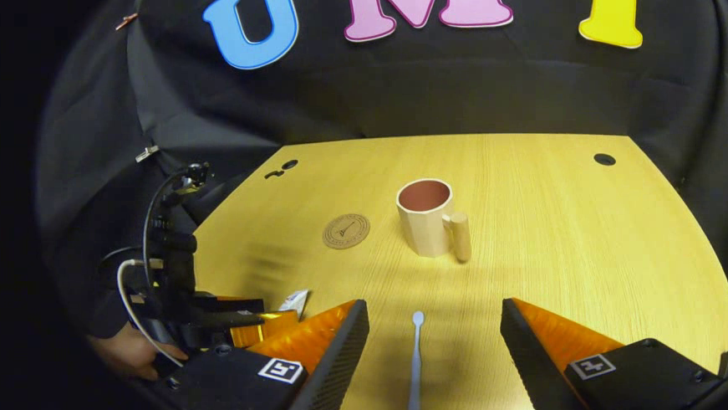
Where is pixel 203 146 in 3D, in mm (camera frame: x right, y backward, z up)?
(-651, -899, 235)

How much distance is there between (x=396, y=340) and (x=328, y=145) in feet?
2.256

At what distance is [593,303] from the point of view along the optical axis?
21.0 centimetres

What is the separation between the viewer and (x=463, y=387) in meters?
0.205

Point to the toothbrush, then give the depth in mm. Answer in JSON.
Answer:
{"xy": [416, 370], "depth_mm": 239}

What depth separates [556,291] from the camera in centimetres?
24.8

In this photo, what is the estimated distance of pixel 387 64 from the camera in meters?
0.526

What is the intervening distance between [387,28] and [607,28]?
1.581 ft

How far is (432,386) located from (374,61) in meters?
0.663

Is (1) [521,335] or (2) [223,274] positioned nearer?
(1) [521,335]

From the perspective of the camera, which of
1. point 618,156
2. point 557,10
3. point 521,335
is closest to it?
point 521,335

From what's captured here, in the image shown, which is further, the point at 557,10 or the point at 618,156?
the point at 618,156

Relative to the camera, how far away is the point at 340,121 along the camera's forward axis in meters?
0.714

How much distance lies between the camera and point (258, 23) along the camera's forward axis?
486 millimetres

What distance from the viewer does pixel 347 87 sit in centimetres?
61.1

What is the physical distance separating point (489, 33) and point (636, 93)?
394 millimetres

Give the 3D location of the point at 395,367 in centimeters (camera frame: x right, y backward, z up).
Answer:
(2.2, -25.2, -20.9)

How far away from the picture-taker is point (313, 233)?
494 millimetres
